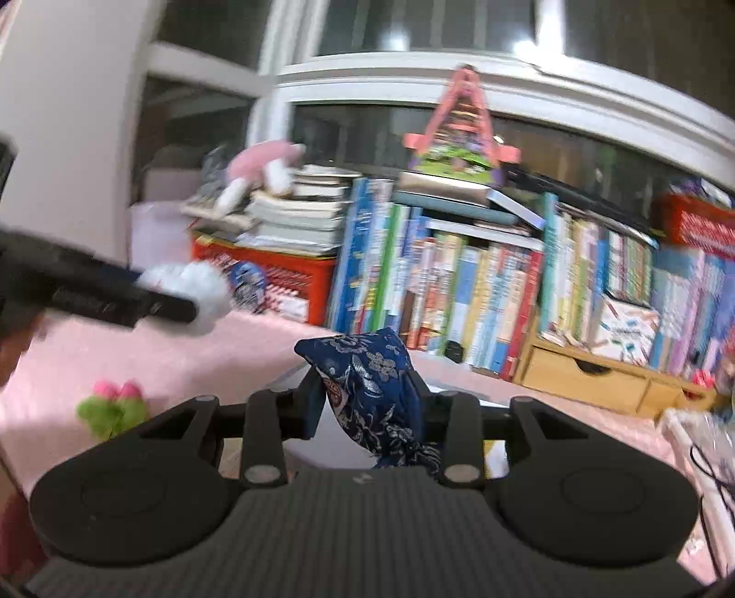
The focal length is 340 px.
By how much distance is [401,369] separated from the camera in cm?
13.1

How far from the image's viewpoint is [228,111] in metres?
0.747

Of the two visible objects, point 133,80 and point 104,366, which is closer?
point 104,366

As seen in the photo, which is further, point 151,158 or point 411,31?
point 411,31

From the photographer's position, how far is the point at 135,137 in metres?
0.532

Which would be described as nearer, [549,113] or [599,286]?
[599,286]

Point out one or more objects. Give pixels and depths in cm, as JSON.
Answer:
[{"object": "pink tablecloth", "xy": [206, 349], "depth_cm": 49.7}]

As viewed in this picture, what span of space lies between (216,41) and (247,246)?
54.2cm

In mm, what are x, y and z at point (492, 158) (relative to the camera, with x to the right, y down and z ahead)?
(236, -244, 559)

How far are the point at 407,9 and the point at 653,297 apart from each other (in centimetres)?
93.8

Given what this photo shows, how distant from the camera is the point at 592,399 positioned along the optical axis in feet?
1.516

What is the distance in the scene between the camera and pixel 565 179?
65.6 centimetres

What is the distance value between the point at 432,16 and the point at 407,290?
2.509ft

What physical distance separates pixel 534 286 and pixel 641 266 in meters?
0.226

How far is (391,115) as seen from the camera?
0.790 m

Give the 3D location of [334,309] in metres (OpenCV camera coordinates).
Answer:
(-0.054, 0.032, 0.643)

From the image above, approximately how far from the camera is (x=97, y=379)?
0.355 meters

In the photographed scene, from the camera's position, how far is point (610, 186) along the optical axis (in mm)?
620
